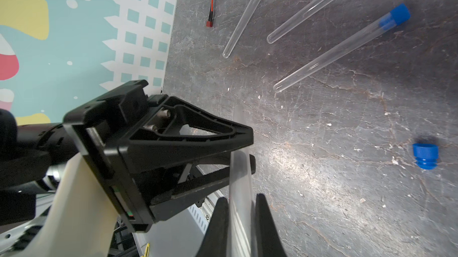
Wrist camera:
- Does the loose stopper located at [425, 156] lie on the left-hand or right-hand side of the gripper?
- Right
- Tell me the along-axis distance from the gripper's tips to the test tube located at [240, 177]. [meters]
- 0.012 m
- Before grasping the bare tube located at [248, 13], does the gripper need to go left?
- No
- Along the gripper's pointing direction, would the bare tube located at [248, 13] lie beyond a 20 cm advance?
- Yes
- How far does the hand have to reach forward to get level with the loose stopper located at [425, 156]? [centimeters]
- 6.1 cm
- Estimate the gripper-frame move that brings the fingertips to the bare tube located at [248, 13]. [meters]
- 0.017 m right, 0.106 m up, 0.299 m forward
